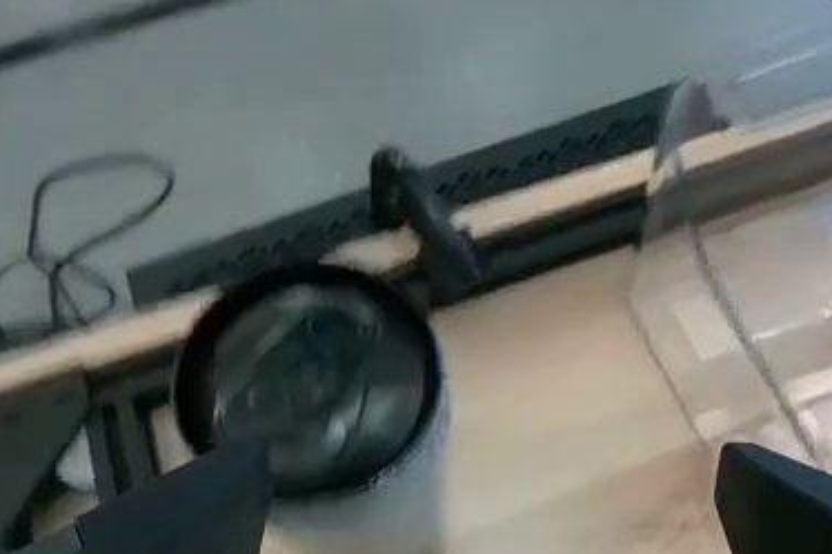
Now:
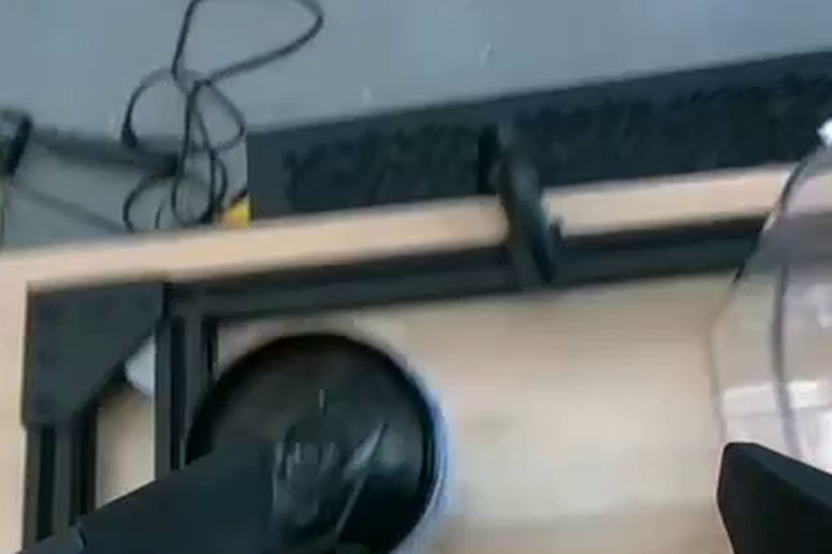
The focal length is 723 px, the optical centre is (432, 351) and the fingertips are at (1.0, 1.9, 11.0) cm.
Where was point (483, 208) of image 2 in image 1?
[390, 237]
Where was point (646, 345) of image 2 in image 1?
[575, 325]
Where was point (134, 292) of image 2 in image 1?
[50, 390]
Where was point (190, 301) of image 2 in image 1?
[115, 385]
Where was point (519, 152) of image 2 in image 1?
[413, 174]
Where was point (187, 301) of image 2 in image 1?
[113, 386]
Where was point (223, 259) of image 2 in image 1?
[143, 335]
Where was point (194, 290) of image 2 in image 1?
[118, 373]
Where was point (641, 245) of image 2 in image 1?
[544, 235]
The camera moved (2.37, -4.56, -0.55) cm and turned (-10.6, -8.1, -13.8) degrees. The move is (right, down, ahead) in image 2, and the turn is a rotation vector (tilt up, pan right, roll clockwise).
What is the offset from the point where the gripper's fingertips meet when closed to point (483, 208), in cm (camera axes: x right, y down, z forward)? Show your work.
Match in image 1: (390, 237)
Lens distortion: small
Without the rotation = (390, 237) rotated by (10.6, 8.1, 13.8) degrees = (539, 100)
Disparity in y = 100 − 208 = -108 px
Pixels from centre = 100 − 351 = -251 px
Depth = (focal length × move down − pixels from centre × move ahead) ÷ disparity = (723 × (-4.56) − (-251) × (-0.55)) ÷ (-108) = (-3296.88 − 138.05) ÷ (-108) = -3434.93 ÷ (-108) = 31.8 cm
Right of the camera = (x − centre x) × depth ÷ focal length = (483 − 432) × 31.8 ÷ 723 = 2.2 cm
Down from the camera = (y − centre y) × depth ÷ focal length = (208 − 351) × 31.8 ÷ 723 = -6.3 cm
Offset = (right, down, depth) − fingertips = (2.2, -6.3, 31.8) − (1.0, 1.9, 11.0) = (1.2, -8.2, 20.8) cm
Between the fingers? no
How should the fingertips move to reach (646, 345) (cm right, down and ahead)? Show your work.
Match in image 1: (575, 325)
Lens distortion: small
Without the rotation = (575, 325) rotated by (10.6, 8.1, 13.8) degrees = (707, 236)
Disparity in y = 236 − 345 = -109 px
Pixels from centre = 236 − 351 = -115 px
Depth = (focal length × move down − pixels from centre × move ahead) ÷ disparity = (723 × (-4.56) − (-115) × (-0.55)) ÷ (-109) = (-3296.88 − 63.25) ÷ (-109) = -3360.13 ÷ (-109) = 30.8 cm
Right of the camera = (x − centre x) × depth ÷ focal length = (646 − 432) × 30.8 ÷ 723 = 9.1 cm
Down from the camera = (y − centre y) × depth ÷ focal length = (345 − 351) × 30.8 ÷ 723 = -0.3 cm
Offset = (right, down, depth) − fingertips = (9.1, -0.3, 30.8) − (1.0, 1.9, 11.0) = (8.1, -2.2, 19.8) cm
Between the fingers? no
